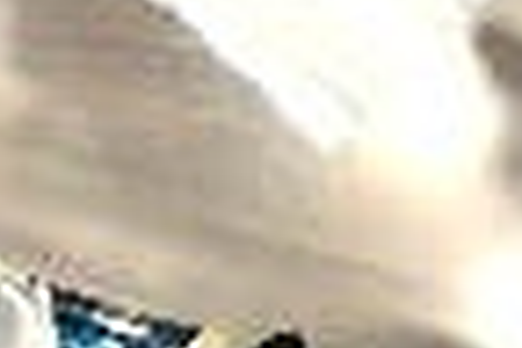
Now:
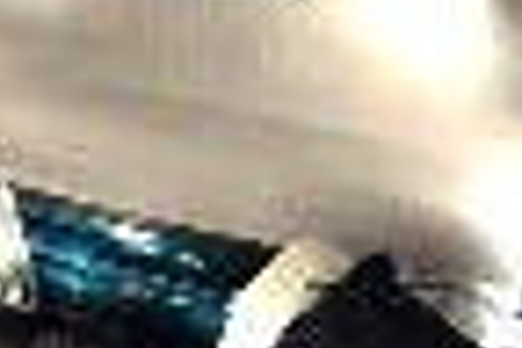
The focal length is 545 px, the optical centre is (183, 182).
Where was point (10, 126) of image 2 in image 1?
[70, 244]
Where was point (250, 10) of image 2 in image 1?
[292, 158]
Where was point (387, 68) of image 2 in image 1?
[406, 212]
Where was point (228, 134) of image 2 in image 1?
[268, 259]
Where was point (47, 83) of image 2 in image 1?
[105, 204]
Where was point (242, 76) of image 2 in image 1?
[284, 212]
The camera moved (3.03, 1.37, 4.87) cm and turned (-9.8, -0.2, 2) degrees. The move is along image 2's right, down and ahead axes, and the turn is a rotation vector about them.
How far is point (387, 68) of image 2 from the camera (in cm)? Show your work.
Match in image 1: (406, 212)
Lens distortion: too large to triangulate
Depth by eye ≈ 22.4 cm
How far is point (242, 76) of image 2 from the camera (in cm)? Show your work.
Match in image 1: (284, 212)
Lens distortion: small
Corrected for the turn = (284, 212) rotated by (9.8, 0.2, -2) degrees = (286, 115)
Shift in x = 286 - 242 = 44 px
Pixels from centre = 286 - 183 = 103 px
Depth = (focal length · move right - pixels from centre · move ahead) / shift = (545 · 3.03 - 103 · 4.87) / 44 = (1651.35 - 501.61) / 44 = 1149.74 / 44 = 26.1 cm
